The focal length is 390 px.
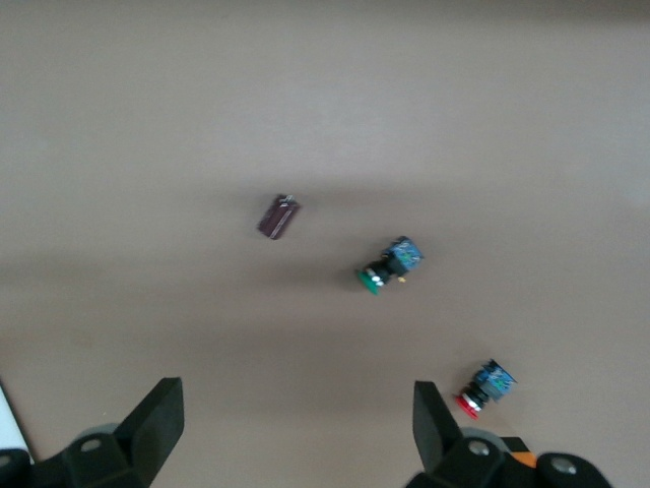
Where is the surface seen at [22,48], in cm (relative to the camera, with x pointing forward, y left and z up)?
(45.3, 35.4, 22.9)

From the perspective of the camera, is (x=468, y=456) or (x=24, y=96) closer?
(x=468, y=456)

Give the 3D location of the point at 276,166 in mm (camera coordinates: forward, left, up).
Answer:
(483, 62, 97)

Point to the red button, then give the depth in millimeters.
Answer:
(482,387), 522 millimeters

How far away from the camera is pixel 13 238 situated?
0.499 m

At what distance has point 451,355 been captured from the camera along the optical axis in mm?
540

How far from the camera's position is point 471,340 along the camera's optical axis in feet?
1.755

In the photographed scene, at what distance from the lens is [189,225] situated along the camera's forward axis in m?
0.497

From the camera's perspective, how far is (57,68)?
18.01 inches

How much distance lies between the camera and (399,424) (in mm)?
562

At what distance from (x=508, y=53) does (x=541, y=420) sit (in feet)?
1.639

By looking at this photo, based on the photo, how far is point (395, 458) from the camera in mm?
573

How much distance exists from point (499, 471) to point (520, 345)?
1.640 feet

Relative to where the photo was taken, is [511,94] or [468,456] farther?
[511,94]

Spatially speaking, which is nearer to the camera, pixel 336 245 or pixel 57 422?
pixel 336 245

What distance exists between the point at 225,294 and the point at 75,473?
0.428 m

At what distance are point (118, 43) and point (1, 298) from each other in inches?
14.32

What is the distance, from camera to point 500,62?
0.461 metres
